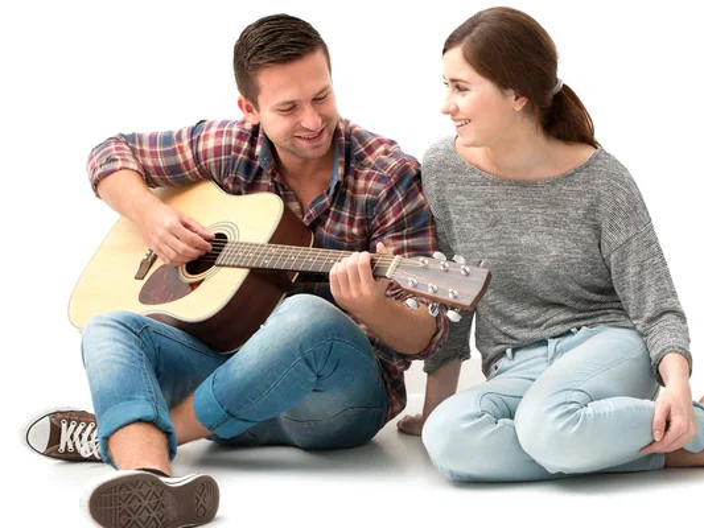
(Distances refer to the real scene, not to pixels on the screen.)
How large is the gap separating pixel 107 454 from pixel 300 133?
825mm

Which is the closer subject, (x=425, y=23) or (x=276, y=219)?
(x=276, y=219)

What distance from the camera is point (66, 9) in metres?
3.62

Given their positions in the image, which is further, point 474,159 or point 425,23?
point 425,23

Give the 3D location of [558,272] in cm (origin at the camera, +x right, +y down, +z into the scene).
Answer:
(44, 2, 238)

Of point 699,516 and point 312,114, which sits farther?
point 312,114

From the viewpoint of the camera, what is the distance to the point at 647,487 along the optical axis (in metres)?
2.16

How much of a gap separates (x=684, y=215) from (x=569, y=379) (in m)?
1.41

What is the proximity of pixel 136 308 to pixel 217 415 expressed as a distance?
0.39 meters

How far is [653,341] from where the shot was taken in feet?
7.39

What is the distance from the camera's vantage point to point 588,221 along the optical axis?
235cm

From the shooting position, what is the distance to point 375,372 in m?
2.41

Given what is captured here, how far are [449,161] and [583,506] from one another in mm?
835

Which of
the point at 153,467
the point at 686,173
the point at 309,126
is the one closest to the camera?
the point at 153,467

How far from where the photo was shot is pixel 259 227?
2497 millimetres

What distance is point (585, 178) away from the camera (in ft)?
7.75

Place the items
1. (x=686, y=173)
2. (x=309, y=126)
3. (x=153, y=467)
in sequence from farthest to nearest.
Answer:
(x=686, y=173), (x=309, y=126), (x=153, y=467)

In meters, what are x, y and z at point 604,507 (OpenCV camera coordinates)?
(0.46, 0.44, 2.04)

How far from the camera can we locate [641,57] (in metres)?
3.46

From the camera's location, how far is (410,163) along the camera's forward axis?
254 cm

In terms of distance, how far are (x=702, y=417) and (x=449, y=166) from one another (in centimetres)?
76

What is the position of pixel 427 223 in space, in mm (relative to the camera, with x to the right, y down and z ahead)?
(168, -90, 2502)

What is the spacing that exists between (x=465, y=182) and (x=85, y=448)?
1.05 metres
